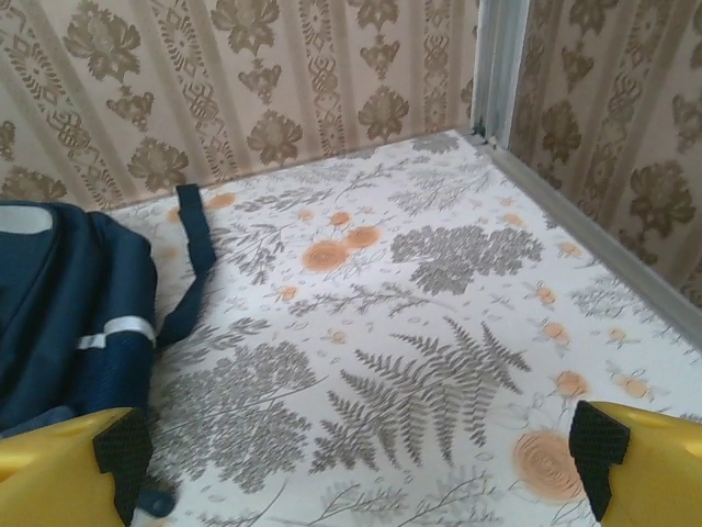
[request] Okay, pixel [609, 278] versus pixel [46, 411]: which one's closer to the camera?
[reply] pixel [46, 411]
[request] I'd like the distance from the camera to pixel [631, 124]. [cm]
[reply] 37.9
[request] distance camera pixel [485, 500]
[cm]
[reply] 23.2
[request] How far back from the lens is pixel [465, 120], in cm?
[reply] 58.7
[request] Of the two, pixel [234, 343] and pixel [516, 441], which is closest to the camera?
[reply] pixel [516, 441]
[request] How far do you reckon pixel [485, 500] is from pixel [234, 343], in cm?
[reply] 20.3
